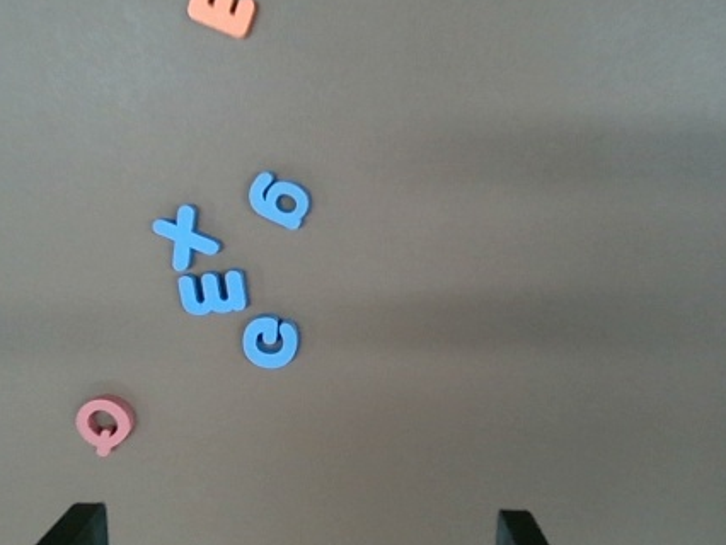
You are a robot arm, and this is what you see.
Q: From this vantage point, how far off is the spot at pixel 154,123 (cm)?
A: 36.0cm.
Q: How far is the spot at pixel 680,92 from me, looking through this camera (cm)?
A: I'd estimate 36.2cm.
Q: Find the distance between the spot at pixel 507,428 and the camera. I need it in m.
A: 0.410m.
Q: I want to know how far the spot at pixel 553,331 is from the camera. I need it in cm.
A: The camera is 39.4cm from the spot at pixel 553,331.
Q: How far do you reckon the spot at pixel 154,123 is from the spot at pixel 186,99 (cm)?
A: About 2.2cm.
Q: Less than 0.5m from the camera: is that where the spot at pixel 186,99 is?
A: Yes.
